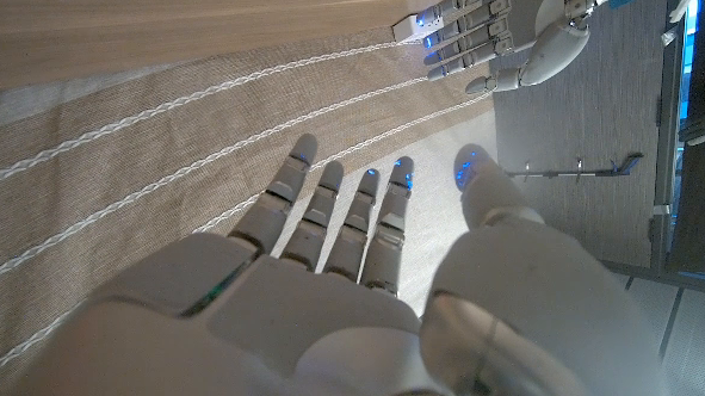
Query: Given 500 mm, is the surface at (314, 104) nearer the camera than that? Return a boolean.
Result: False
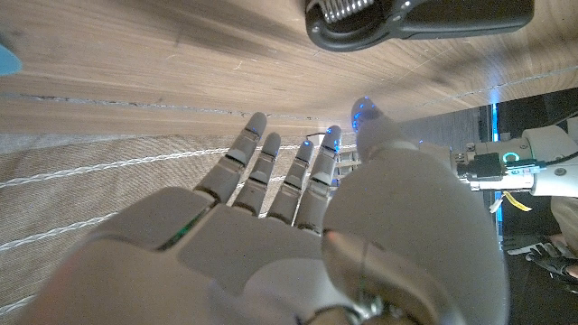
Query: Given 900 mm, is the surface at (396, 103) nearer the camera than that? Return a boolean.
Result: True
